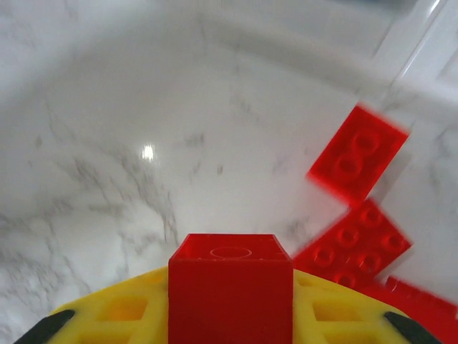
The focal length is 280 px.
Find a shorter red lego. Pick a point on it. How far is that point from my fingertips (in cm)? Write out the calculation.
Where the fingertips would meet: at (230, 283), depth: about 9.3 cm
Shorter red lego: at (360, 245), depth: about 14.4 cm
Forward = object depth - fingertip depth = 14.4 - 9.3 = 5.1 cm
Right of the fingertips: about 6.7 cm
Down from the fingertips: about 0.1 cm
Total distance = sqrt(forward^2 + right^2 + down^2) = sqrt(5.1^2 + 6.7^2 + 0.1^2) = 8.4 cm
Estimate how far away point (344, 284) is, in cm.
14.1
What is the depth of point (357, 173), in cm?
15.0
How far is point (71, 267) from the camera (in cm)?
18.4
